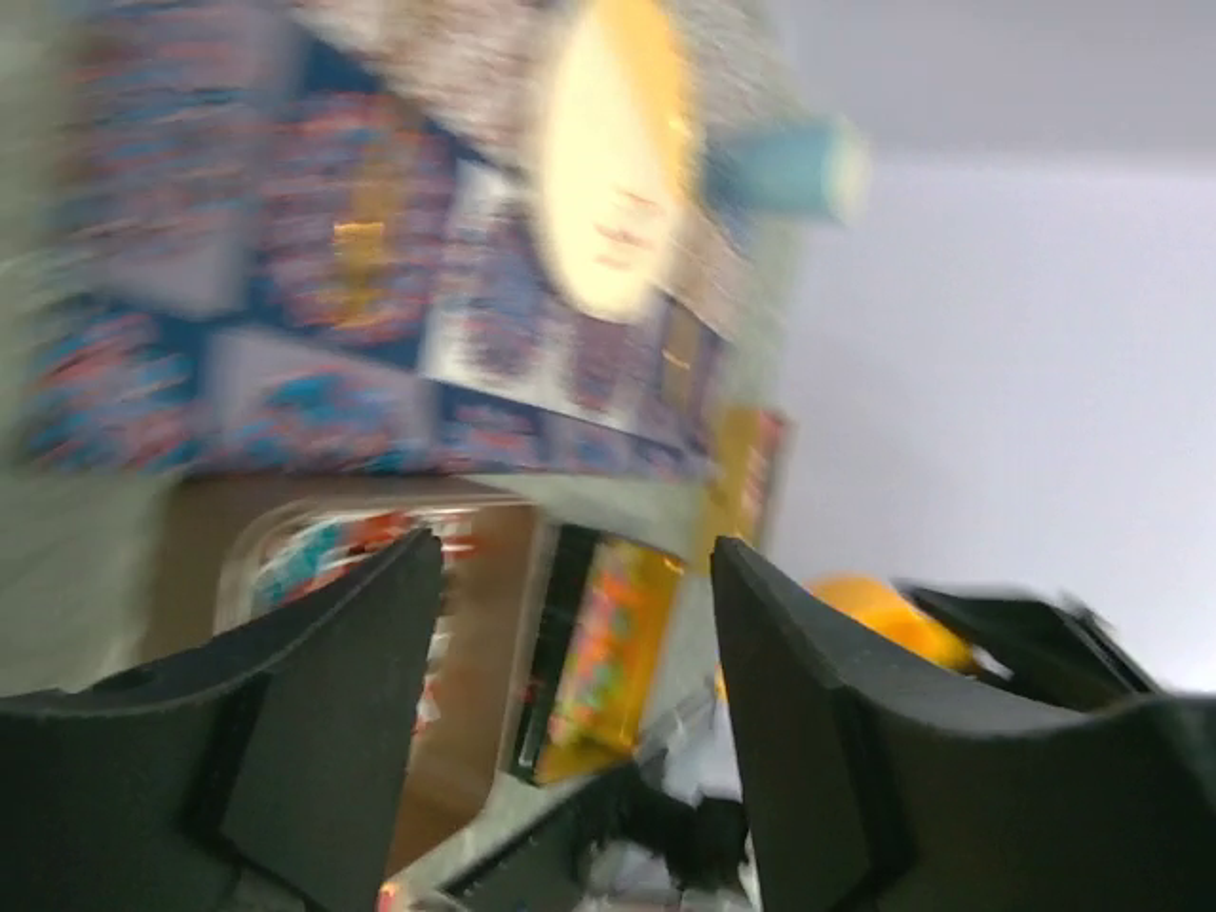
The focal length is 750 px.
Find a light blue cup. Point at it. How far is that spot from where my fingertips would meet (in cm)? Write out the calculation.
Where the fingertips would meet: pixel (575, 549), depth: about 14.9 cm
Light blue cup: pixel (804, 170), depth: about 61.9 cm
Ahead = object depth - fingertip depth = 61.9 - 14.9 = 47.0 cm
Right of the fingertips: about 17.3 cm
Down from the fingertips: about -26.1 cm
Distance = sqrt(ahead^2 + right^2 + down^2) = sqrt(47.0^2 + 17.3^2 + (-26.1)^2) = 56.5 cm
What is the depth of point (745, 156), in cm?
64.9
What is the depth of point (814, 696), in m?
0.07
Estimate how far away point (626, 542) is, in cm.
62.1
